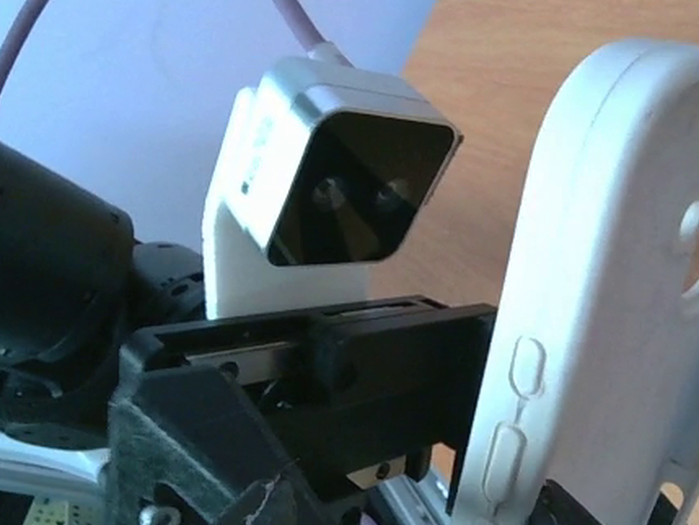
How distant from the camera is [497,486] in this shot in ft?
0.264

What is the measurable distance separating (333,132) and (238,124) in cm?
2.6

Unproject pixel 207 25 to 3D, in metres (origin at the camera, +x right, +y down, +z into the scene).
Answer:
(-0.137, -0.230, 0.642)

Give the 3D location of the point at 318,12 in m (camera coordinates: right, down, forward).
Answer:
(-0.031, -0.257, 0.671)

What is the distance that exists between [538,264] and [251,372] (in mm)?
97

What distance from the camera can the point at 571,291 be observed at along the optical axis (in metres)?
0.074

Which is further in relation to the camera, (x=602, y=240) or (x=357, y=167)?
(x=357, y=167)

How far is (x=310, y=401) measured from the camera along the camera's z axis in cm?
16.7

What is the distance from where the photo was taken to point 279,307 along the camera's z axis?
7.11 inches

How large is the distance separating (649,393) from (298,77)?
93mm

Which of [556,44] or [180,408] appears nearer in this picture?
[180,408]

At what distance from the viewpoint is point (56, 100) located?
622mm

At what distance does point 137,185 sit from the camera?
67.0 centimetres

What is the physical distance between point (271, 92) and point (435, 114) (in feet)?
0.120

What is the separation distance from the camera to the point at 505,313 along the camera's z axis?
0.081 meters

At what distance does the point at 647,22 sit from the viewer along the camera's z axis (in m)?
0.365

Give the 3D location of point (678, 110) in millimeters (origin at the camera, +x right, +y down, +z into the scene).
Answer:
(42, -19, 79)

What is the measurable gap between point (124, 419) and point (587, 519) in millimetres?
85

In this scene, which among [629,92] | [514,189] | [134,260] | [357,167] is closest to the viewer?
[629,92]

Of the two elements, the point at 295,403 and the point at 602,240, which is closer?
the point at 602,240

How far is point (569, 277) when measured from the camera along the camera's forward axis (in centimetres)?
7.4

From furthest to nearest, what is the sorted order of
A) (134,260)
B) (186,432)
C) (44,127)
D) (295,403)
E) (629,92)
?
(44,127) → (134,260) → (295,403) → (186,432) → (629,92)
